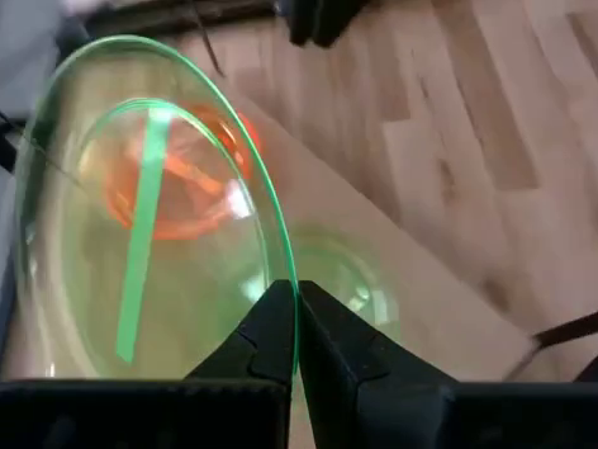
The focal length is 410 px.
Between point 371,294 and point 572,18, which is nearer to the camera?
point 371,294

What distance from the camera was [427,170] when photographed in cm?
43.5

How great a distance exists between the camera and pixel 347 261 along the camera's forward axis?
1.157 feet

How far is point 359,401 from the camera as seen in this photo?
5.9cm

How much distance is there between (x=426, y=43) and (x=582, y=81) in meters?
0.168

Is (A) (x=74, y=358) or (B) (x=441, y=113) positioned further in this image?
(B) (x=441, y=113)

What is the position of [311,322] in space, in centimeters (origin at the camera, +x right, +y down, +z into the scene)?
(0.2, 2.0, 8.2)

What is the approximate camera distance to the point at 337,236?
0.364 m

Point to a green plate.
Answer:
[151, 225]

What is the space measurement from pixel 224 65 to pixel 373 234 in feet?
1.035

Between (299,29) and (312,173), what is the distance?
151 millimetres

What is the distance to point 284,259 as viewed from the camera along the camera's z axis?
11.2 cm

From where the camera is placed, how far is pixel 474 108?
46.1cm

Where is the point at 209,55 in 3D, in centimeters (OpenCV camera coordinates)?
(-12.0, -22.5, 53.9)

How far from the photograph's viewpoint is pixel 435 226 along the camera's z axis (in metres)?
0.408

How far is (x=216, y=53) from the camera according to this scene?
539 mm

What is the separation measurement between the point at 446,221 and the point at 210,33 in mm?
398

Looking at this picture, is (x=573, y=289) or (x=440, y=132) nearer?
(x=573, y=289)
